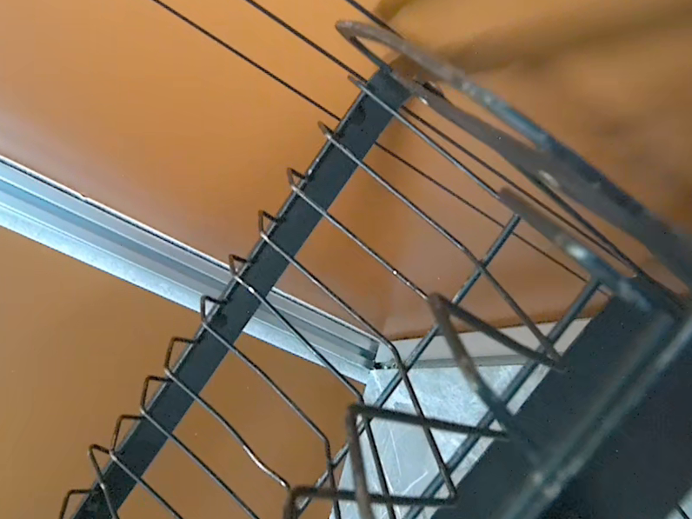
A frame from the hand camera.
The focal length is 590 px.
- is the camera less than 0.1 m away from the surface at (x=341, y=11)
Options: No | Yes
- No
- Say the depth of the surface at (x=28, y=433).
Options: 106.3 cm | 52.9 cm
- 52.9 cm
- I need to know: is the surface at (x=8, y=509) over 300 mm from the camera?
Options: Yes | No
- Yes
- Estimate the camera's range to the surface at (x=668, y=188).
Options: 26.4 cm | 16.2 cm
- 26.4 cm
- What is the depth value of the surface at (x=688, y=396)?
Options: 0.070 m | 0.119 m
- 0.070 m
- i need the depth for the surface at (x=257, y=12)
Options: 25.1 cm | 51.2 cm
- 25.1 cm
